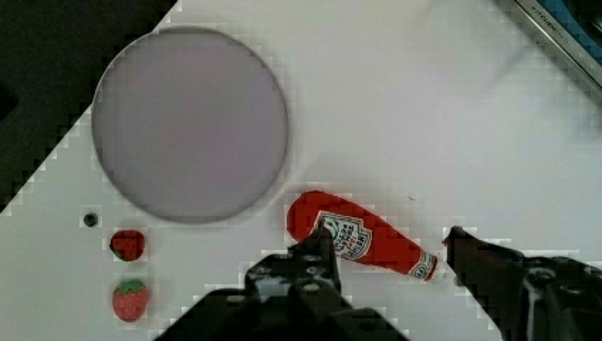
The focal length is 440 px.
width of the grey plate seen at (190,124) (cm): 23.6
measured depth of the tabletop seen at (440,128) (cm): 57.1
Euclidean the tabletop seen at (440,128)–the grey plate seen at (190,124) (cm): 31.9
